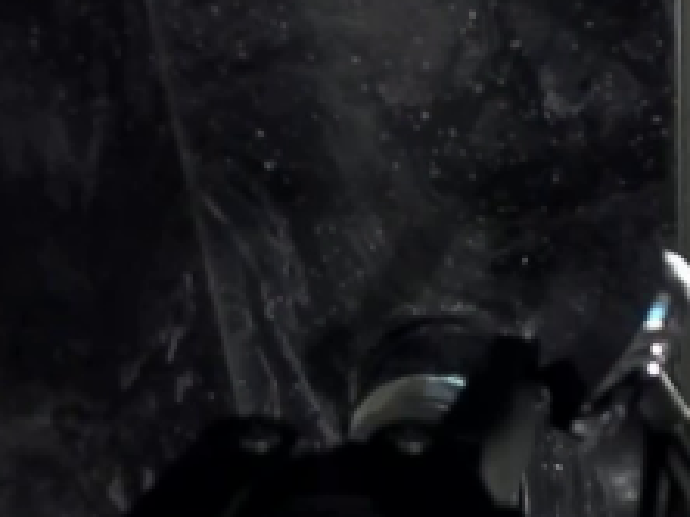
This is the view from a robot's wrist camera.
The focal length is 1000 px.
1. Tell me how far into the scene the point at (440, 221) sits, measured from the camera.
24.0 centimetres
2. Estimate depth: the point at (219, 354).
27.4 centimetres
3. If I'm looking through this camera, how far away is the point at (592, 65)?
21.4 centimetres
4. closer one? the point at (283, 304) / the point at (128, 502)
the point at (128, 502)
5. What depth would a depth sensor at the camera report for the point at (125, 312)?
22.9 centimetres
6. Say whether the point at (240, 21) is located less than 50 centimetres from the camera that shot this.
yes
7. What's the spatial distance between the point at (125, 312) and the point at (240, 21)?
7.2 centimetres
